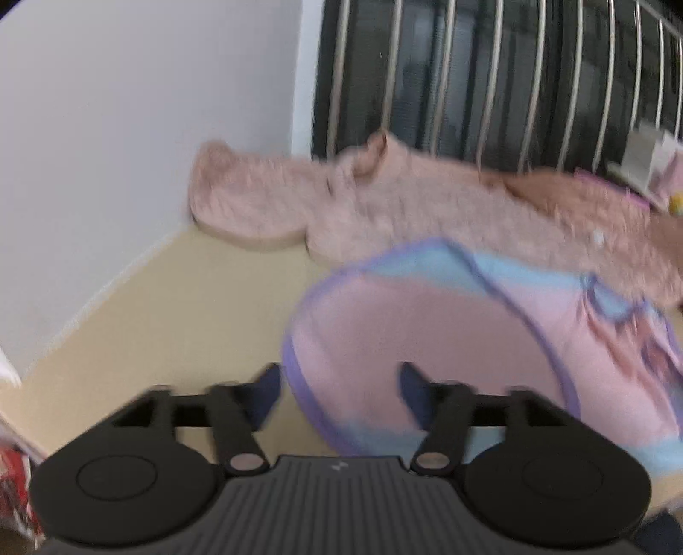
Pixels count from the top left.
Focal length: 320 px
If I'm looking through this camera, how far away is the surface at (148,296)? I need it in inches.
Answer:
10.3 in.
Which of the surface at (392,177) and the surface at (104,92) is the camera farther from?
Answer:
The surface at (392,177).
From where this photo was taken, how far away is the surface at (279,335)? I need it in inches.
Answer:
9.3 in.
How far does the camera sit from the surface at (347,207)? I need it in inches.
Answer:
16.3 in.
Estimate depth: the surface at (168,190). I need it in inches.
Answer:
13.3 in.
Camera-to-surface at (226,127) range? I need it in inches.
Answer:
17.8 in.
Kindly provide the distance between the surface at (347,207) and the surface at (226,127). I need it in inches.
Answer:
10.1 in.
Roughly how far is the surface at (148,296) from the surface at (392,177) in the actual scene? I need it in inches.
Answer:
22.4 in.
